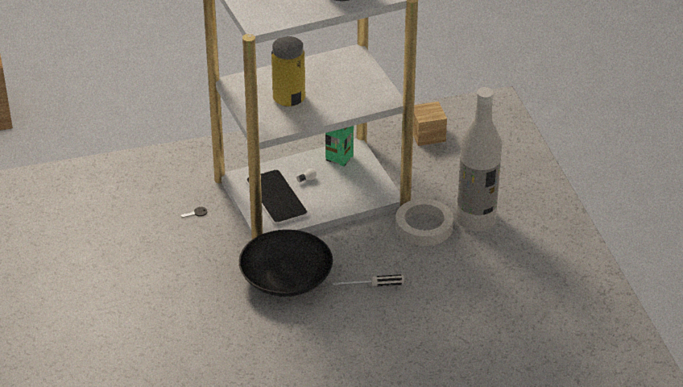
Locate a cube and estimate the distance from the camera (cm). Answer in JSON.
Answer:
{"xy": [429, 123], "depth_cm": 330.4}

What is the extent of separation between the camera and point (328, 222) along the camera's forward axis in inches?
123.33

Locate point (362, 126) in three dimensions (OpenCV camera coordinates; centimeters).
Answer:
(4.3, -13.3, 330.0)

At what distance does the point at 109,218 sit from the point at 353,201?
18.60 inches

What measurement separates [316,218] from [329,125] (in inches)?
9.08

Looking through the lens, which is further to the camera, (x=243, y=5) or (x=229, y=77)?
(x=229, y=77)

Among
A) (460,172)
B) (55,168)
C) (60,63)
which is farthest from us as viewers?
(60,63)

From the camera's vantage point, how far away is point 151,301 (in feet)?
9.798

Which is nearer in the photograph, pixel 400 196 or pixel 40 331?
pixel 40 331

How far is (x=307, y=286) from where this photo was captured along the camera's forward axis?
9.864 feet

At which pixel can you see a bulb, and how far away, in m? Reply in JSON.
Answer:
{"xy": [307, 176], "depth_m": 3.209}

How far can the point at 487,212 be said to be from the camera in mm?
3109

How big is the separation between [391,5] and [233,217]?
1.836 feet

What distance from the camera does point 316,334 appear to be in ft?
9.586

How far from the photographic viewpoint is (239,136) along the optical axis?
132.17 inches

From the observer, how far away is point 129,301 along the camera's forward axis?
2.985m

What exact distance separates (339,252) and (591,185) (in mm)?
1511

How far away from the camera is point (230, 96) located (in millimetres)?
3049

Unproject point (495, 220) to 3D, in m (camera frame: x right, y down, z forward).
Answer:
(0.296, 0.052, 3.154)
